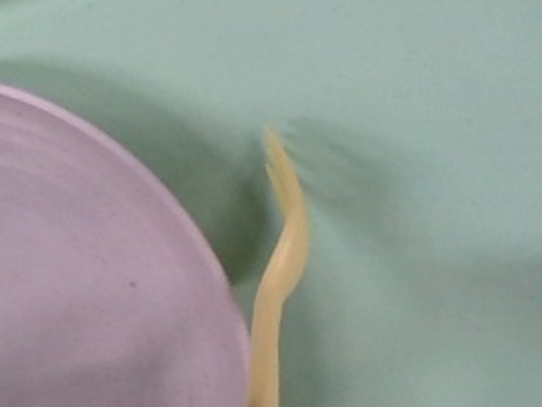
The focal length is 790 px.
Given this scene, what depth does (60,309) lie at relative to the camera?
0.827 ft

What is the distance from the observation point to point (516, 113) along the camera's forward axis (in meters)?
0.230

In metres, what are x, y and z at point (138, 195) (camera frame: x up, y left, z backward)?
(0.003, 0.038, -0.233)

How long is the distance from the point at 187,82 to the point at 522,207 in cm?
10.8

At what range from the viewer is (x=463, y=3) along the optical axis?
22.7 centimetres

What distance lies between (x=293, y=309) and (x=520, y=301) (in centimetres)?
6.9

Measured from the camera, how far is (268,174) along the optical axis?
24.2cm

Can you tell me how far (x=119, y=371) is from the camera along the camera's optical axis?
0.253 m

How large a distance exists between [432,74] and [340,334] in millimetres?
84

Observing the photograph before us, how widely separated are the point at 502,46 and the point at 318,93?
0.056m

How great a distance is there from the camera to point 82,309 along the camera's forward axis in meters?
0.251

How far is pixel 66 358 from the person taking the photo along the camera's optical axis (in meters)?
0.254

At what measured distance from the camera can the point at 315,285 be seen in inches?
9.67

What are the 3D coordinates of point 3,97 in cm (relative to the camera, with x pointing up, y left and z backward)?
(3.0, 7.4, -22.1)

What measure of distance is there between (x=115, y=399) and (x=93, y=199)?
65 millimetres

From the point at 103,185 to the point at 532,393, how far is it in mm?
145

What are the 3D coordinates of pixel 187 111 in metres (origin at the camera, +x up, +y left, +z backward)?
(0.028, 0.025, -0.242)

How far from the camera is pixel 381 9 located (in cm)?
23.1
